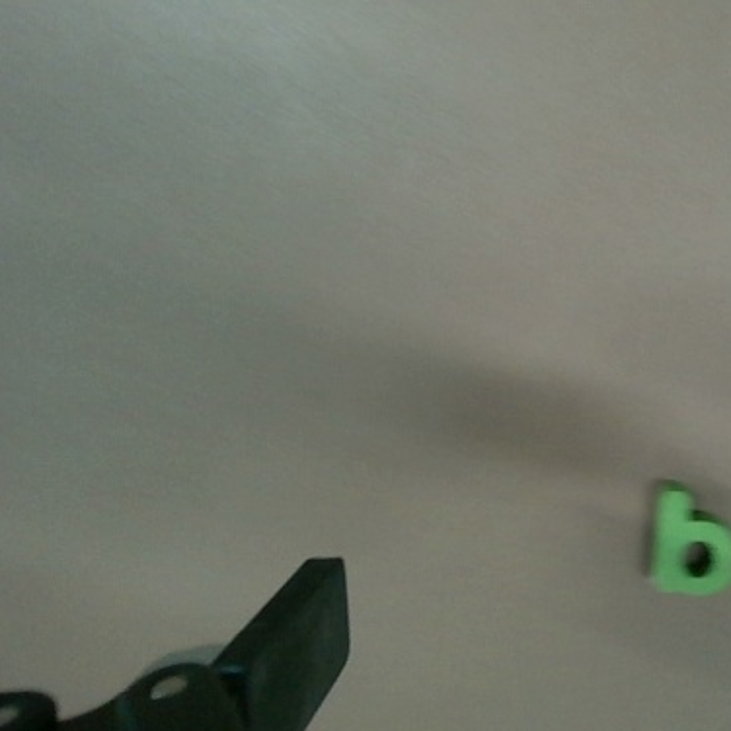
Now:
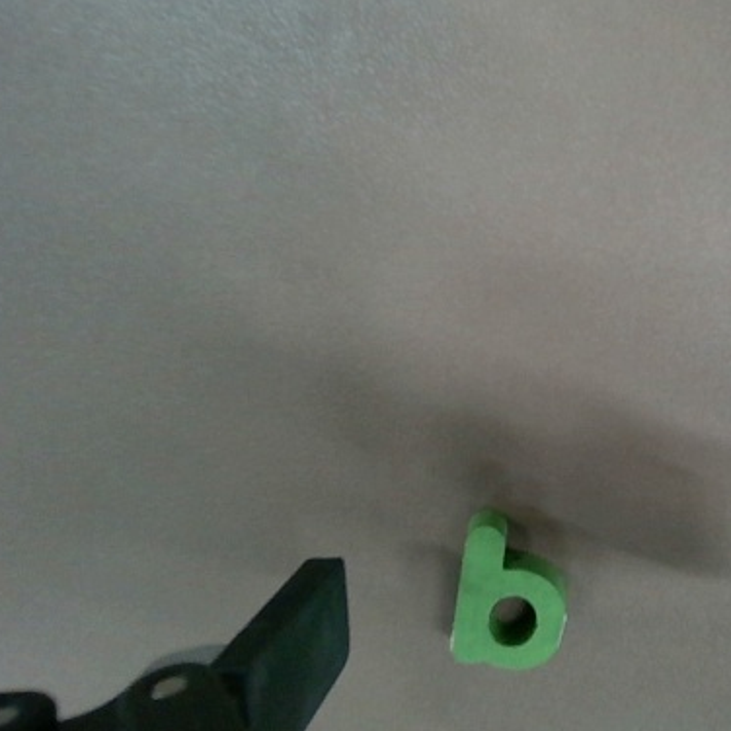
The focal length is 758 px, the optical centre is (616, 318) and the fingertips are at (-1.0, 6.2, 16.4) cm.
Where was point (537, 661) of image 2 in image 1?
[718, 588]
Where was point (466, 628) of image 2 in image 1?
[663, 566]
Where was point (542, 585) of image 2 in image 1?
[717, 532]
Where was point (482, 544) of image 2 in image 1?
[671, 504]
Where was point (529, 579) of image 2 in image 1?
[706, 528]
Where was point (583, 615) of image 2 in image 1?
out of view
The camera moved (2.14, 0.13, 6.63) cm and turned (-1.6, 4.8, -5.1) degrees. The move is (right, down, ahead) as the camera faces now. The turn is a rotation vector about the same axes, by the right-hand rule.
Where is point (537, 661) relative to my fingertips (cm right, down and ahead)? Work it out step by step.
In image 1: (718, 588)
Lens distortion: small
With the camera's turn undone = (718, 588) rotated by (1.6, -4.8, 5.1) degrees = (630, 568)
Parallax in x = 630 - 537 = 93 px
Pixels from centre = 630 - 616 = 14 px
Depth = (focal length * move right - pixels from centre * move ahead) / parallax = (758 * 2.14 - 14 * 6.63) / 93 = (1622.12 - 92.82) / 93 = 1529.3 / 93 = 16.4 cm
Right of the camera = (x - centre x) * depth / focal length = (537 - 616) * 16.4 / 758 = -1.7 cm
Down from the camera = (y - centre y) * depth / focal length = (661 - 318) * 16.4 / 758 = 7.4 cm
From the fingertips = (right, down, depth) - fingertips = (-1.7, 7.4, 16.4) - (-1.0, 6.2, 16.4) = (-0.7, 1.2, 0.0) cm
Between the fingers? maybe
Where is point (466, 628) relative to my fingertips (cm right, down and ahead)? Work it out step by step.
In image 1: (663, 566)
Lens distortion: small
With the camera's turn undone = (663, 566) rotated by (1.6, -4.8, 5.1) degrees = (578, 543)
Parallax in x = 578 - 466 = 112 px
Pixels from centre = 578 - 616 = -38 px
Depth = (focal length * move right - pixels from centre * move ahead) / parallax = (758 * 2.14 - (-38) * 6.63) / 112 = (1622.12 - (-251.94)) / 112 = 1874.06 / 112 = 16.7 cm
Right of the camera = (x - centre x) * depth / focal length = (466 - 616) * 16.7 / 758 = -3.3 cm
Down from the camera = (y - centre y) * depth / focal length = (628 - 318) * 16.7 / 758 = 6.8 cm
From the fingertips = (right, down, depth) - fingertips = (-3.3, 6.8, 16.7) - (-1.0, 6.2, 16.4) = (-2.3, 0.6, 0.3) cm
Between the fingers? maybe
